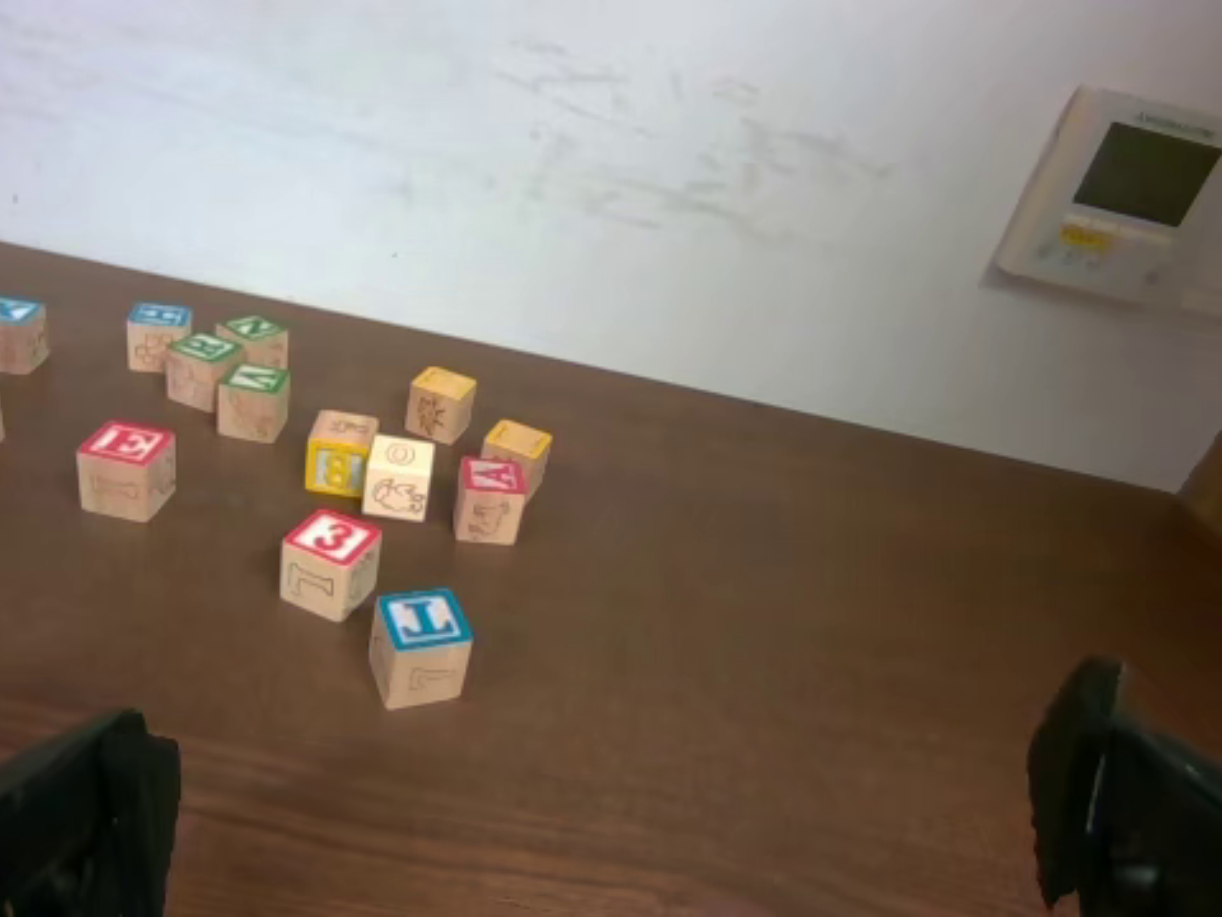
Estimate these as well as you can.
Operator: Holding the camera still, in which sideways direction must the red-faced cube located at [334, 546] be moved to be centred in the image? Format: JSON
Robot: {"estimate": "right"}
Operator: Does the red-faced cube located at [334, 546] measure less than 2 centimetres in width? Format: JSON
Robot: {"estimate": false}
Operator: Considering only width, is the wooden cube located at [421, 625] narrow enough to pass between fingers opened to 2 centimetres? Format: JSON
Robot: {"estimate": false}
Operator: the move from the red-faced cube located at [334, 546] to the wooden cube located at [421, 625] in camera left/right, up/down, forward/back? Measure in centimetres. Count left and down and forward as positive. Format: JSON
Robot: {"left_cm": -4.0, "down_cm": 2.6, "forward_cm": -2.8}
